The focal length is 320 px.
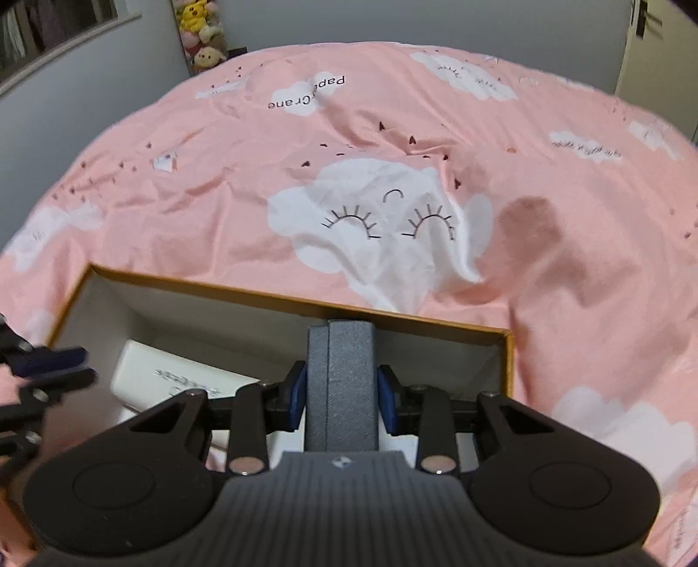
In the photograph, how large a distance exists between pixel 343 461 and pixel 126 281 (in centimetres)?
22.2

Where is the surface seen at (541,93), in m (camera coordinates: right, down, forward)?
(0.501, -0.504, 0.597)

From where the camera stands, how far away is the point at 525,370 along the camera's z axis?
0.672 ft

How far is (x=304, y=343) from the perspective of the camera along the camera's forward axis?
0.688 feet

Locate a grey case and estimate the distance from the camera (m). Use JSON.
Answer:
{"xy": [341, 384], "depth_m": 0.125}

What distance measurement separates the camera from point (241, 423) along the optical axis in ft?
0.240

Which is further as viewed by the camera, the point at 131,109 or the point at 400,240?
the point at 131,109

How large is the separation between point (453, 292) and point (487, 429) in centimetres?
21.8

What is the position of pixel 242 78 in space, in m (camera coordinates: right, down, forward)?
(-0.281, -0.601, 0.739)

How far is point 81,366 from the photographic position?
15.7cm

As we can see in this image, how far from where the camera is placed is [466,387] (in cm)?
19.5

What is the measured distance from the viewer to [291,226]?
32.1 cm

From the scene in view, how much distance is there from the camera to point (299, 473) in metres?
0.052

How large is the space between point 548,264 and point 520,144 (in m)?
0.312

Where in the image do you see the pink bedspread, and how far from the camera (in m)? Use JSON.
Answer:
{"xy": [392, 174], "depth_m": 0.327}

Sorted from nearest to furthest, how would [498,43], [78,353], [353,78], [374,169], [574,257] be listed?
1. [78,353]
2. [574,257]
3. [374,169]
4. [353,78]
5. [498,43]

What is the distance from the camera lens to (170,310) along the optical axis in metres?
0.224

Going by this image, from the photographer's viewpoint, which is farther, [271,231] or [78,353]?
[271,231]

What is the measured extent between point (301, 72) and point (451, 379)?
65.2 centimetres
